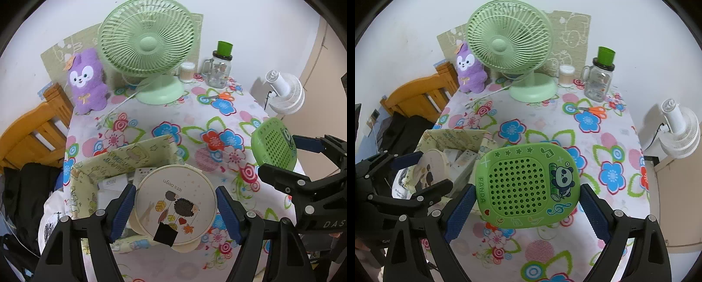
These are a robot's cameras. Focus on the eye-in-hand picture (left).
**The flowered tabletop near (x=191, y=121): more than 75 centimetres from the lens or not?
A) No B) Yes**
A) No

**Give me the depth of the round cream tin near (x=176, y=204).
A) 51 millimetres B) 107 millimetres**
B) 107 millimetres

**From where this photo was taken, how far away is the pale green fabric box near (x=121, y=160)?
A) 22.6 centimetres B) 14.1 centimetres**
A) 22.6 centimetres

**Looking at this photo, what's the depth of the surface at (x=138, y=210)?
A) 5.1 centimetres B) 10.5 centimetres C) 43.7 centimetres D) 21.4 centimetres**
B) 10.5 centimetres

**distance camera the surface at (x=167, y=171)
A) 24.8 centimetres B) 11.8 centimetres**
B) 11.8 centimetres

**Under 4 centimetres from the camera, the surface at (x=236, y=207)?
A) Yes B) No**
B) No

